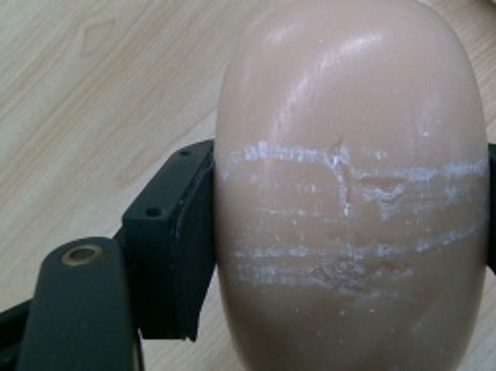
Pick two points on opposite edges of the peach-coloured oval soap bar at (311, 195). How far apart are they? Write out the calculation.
Real span: about 5.3 cm
Edges: (216, 195), (487, 195)
Apparent span = 487 - 216 = 271 px
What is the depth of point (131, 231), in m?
0.069
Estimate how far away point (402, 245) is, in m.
0.075
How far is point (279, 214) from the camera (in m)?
0.076
